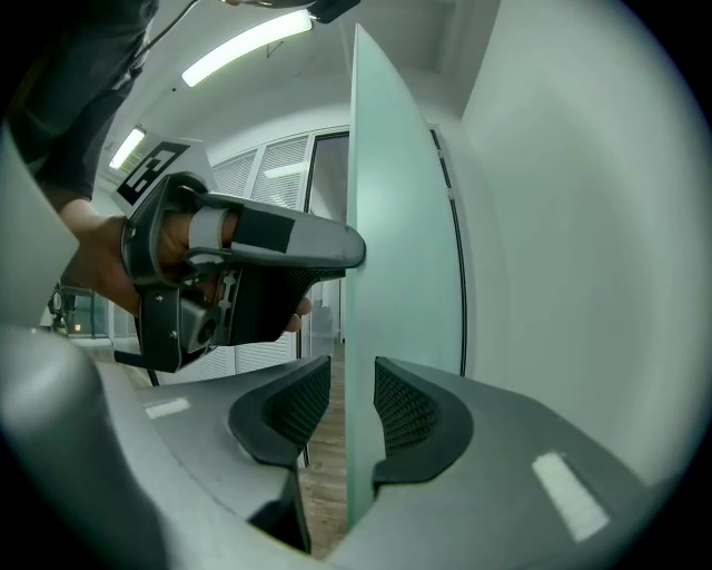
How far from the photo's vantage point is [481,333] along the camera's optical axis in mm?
627

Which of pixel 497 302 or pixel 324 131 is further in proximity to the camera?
pixel 324 131

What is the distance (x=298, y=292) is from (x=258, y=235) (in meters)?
0.057

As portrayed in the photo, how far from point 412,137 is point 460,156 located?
0.316 meters

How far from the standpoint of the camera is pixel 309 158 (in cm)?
88.2

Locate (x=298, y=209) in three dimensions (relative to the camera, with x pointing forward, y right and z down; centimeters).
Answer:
(84.7, -32.0, -38.4)

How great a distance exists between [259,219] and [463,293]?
2.615ft

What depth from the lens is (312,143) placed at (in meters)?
0.897

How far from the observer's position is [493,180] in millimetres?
682

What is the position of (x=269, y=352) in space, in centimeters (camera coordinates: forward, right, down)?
(77.7, -45.6, 37.3)

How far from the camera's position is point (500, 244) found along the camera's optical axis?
661mm

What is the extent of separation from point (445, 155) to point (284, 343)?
1346mm

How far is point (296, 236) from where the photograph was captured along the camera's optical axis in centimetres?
9.1

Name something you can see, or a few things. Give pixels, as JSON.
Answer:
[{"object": "pane", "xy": [394, 278]}]

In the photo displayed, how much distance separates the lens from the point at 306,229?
94 millimetres

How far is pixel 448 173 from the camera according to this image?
29.45 inches

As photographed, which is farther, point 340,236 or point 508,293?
point 508,293
